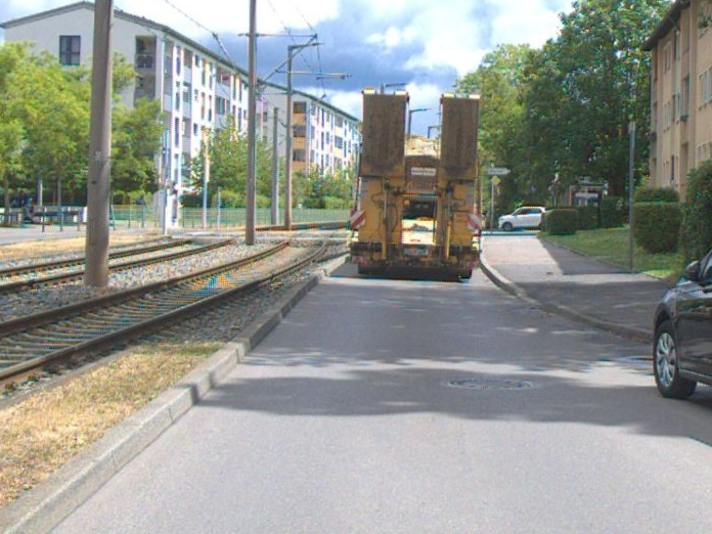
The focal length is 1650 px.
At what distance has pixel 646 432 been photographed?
36.1 ft

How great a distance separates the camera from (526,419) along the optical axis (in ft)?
38.0

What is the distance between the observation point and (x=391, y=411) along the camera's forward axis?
12.1 meters

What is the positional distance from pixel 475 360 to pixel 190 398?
480 cm

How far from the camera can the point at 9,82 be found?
63969mm

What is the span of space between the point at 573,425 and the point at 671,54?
69268 mm

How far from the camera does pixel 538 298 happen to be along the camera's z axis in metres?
26.5

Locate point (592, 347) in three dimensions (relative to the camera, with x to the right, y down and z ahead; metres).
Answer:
(2.60, 0.84, 18.12)

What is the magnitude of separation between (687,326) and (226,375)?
12.5 ft

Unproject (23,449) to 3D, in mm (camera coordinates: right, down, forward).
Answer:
(-1851, 962, 9354)

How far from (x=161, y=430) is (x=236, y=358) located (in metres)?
4.37

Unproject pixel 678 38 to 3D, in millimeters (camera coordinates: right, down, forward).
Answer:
(14973, -10102, 75718)

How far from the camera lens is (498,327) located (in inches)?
818

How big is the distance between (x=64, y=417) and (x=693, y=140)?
59724 mm

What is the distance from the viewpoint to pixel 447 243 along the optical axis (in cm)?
3170

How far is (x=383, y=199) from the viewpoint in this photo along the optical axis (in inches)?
1250

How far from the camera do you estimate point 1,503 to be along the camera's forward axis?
7.92 m

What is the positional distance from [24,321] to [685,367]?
36.4 feet
